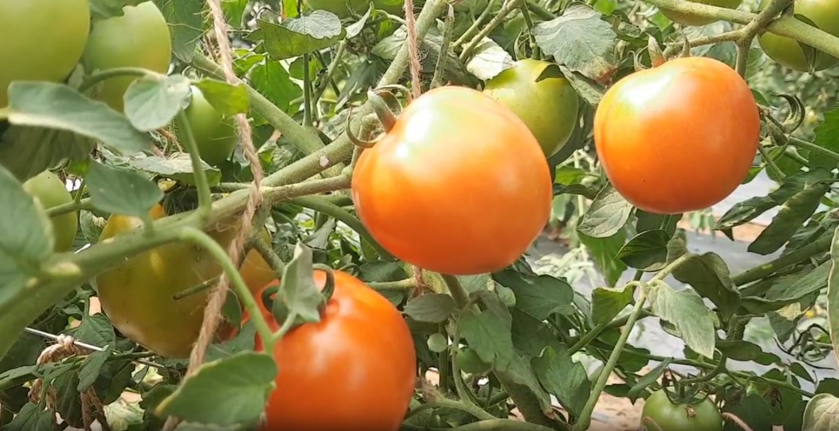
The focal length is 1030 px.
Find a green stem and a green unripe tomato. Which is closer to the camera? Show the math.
Green stem: pixel (233, 280), depth ≈ 33.2 cm
Green unripe tomato: pixel (539, 101), depth ≈ 54.4 cm
Comparison: 33.2 < 54.4
Closer: green stem
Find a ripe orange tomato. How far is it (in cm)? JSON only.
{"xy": [455, 184], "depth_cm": 36.9}
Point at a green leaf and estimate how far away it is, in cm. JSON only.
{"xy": [72, 115], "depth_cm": 32.2}
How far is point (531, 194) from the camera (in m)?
0.379
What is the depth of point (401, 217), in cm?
37.7
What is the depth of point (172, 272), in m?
0.464
